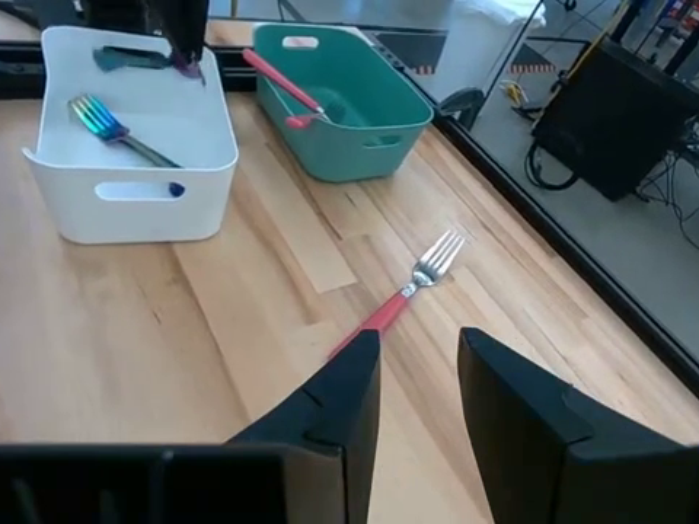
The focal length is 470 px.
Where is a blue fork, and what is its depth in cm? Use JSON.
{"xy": [89, 109], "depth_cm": 43.9}
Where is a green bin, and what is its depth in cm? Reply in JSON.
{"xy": [351, 150], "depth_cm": 46.8}
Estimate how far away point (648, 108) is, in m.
2.190
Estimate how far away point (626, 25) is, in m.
2.901
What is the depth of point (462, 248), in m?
0.499
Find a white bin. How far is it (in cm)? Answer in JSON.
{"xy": [112, 204], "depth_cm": 33.9}
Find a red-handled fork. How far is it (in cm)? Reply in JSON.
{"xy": [430, 270], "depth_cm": 45.3}
